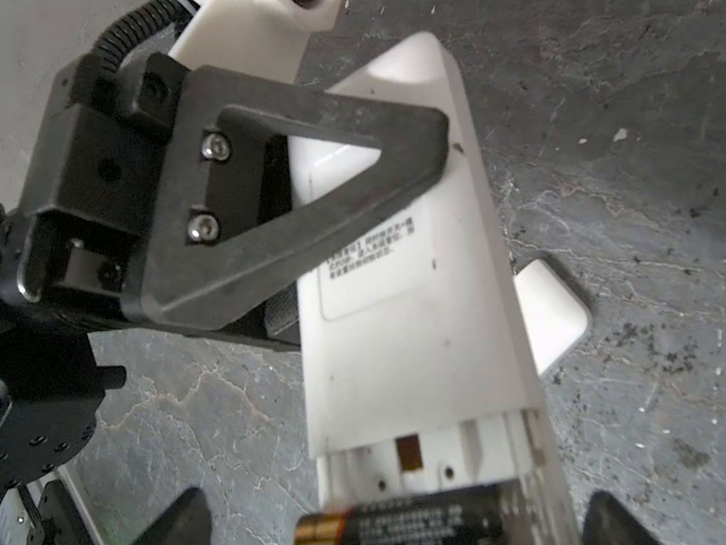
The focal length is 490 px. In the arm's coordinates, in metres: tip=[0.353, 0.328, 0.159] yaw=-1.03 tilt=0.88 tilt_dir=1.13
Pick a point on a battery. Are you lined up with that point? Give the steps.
Battery: at (440, 527)
Spot straight below the gripper: (393, 512)
Gap right in the image ≈ 0.011 m
Gap up in the image ≈ -0.001 m
Image right, in the arm's axes = (cos(yaw), sin(yaw)) = (cos(-1.03), sin(-1.03)) = (0.515, -0.857)
Image up, in the arm's axes = (-sin(yaw), cos(yaw)) = (0.857, 0.515)
Move = gap right · image right + gap up · image up = 0.011 · (0.515, -0.857) + (-0.001) · (0.857, 0.515) = (0.005, -0.010) m
New position = tip + move = (0.353, 0.328) + (0.005, -0.010) = (0.358, 0.318) m
Distance to move = √(0.005² + (-0.010)²) = 0.011 m
Lined up (within 0.02 m)? 0.011 < 0.02, so yes
